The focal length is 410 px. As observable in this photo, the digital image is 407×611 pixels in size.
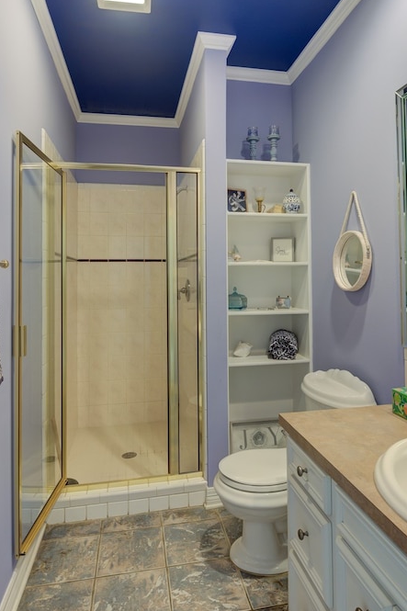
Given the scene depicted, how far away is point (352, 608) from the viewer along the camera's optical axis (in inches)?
43.0

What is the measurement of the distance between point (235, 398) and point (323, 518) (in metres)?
1.63

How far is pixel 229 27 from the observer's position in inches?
85.6

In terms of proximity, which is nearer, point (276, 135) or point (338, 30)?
point (338, 30)

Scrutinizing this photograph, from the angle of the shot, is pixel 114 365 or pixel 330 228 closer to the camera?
pixel 330 228

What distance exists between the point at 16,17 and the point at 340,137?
163 cm

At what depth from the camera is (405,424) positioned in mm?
1423

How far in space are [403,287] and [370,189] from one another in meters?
0.52

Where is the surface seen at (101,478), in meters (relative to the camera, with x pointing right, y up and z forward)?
(-0.59, -1.00, 2.55)

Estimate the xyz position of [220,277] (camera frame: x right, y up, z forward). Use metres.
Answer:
(0.10, 0.18, 2.38)

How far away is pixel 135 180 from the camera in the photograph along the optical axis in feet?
8.67

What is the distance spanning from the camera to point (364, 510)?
991 mm

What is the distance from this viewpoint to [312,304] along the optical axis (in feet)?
8.46

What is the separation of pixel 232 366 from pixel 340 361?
0.69 meters

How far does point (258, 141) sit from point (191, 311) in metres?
1.22

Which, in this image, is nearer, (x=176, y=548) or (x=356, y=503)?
(x=356, y=503)

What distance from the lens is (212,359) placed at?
2414mm

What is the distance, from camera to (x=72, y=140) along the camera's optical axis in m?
3.23

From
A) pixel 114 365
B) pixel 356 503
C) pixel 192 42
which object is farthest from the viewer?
pixel 114 365

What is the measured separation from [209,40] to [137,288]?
1.75 meters

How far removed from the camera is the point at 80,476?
2576mm

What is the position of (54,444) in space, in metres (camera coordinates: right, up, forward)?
(-0.80, -0.74, 2.34)

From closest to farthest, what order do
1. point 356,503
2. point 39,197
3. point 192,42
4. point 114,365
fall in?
point 356,503, point 39,197, point 192,42, point 114,365
